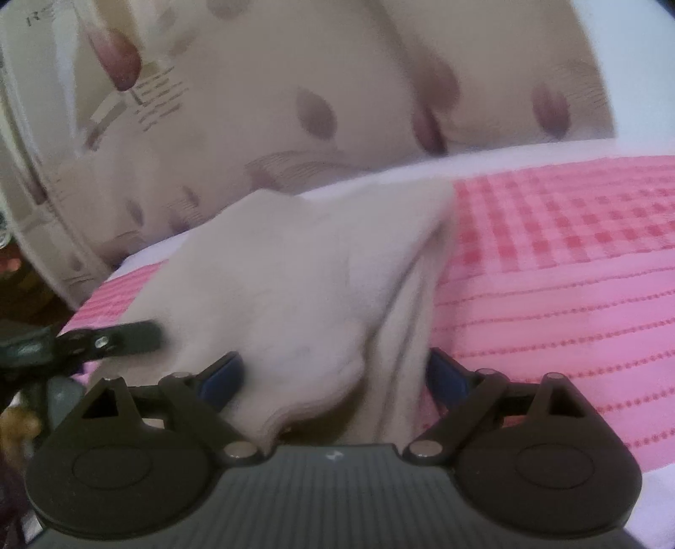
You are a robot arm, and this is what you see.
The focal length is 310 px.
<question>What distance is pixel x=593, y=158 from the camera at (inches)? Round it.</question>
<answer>10 inches.</answer>
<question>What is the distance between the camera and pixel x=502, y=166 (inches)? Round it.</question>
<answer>12 inches.</answer>
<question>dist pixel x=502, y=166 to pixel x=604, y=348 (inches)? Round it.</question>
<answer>10 inches.</answer>
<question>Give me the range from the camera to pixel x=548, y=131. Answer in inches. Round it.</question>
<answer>12 inches.</answer>
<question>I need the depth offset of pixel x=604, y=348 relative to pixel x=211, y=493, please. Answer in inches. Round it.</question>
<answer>3 inches.</answer>
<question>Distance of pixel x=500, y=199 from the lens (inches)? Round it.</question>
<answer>10 inches.</answer>
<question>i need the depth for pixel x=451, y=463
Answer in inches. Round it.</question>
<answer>2 inches.</answer>
